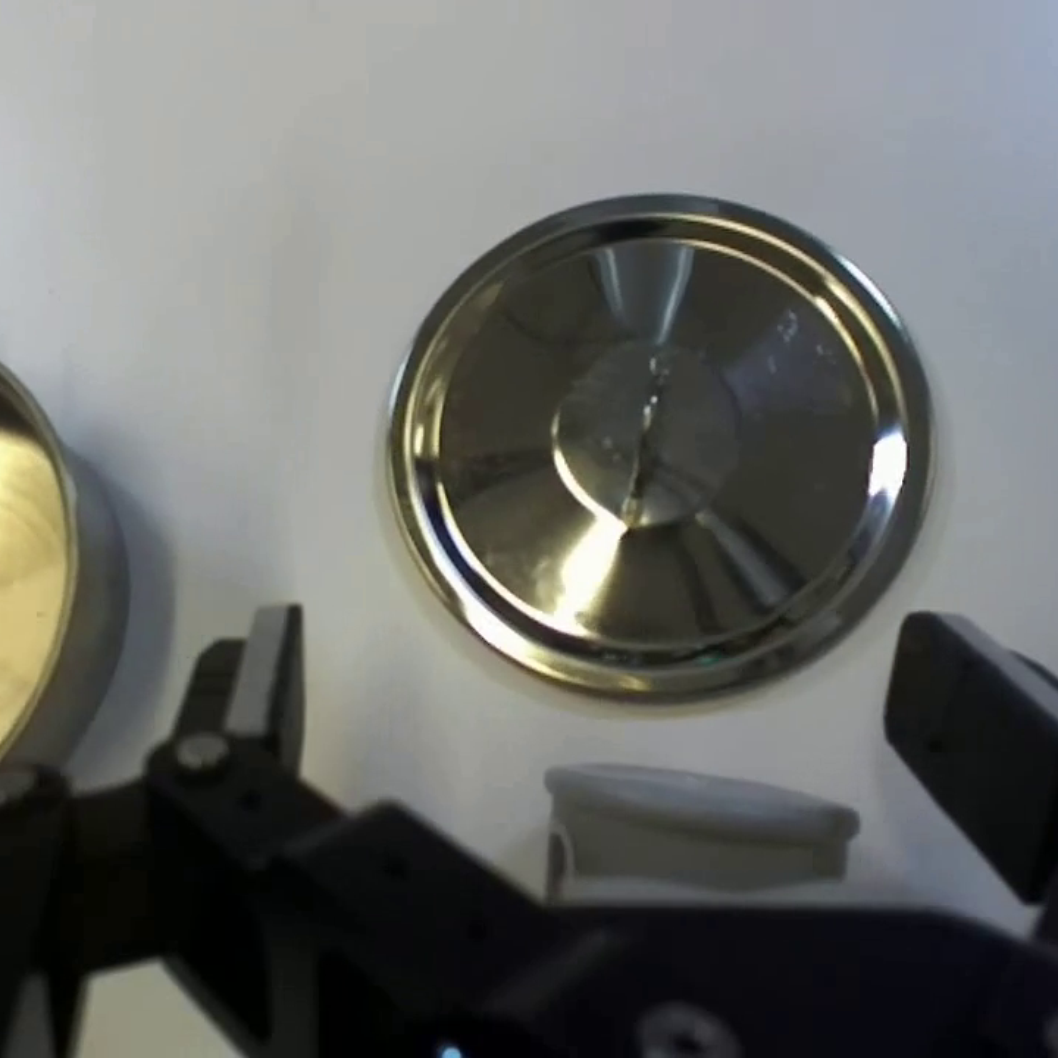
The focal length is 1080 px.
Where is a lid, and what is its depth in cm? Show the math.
Location: (660, 420)
Edge pixels: (390, 445), (930, 445)
Apparent size = 930 - 390 = 540 px
Physical size ~ 10.0 cm
Distance = focal length * physical size / apparent size = 1080 * 10.0 / 540 = 20.0 cm
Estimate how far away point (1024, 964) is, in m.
0.080
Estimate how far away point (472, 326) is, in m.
0.219
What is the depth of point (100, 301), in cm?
24.4
